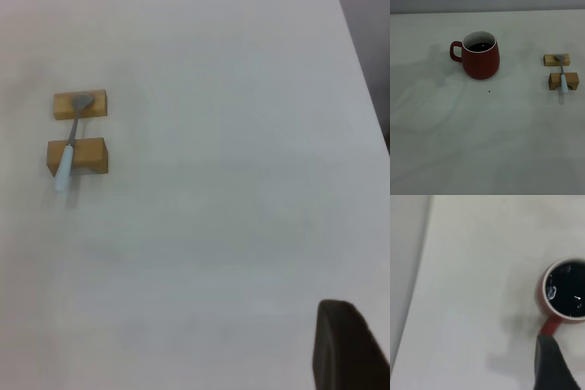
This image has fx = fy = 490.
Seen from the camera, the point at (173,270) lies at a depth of 49 cm.
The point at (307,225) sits 51 cm from the camera.
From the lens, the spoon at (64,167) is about 51 cm away.
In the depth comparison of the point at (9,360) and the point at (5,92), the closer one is the point at (9,360).
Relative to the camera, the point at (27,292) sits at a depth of 48 cm.
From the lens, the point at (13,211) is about 53 cm away.
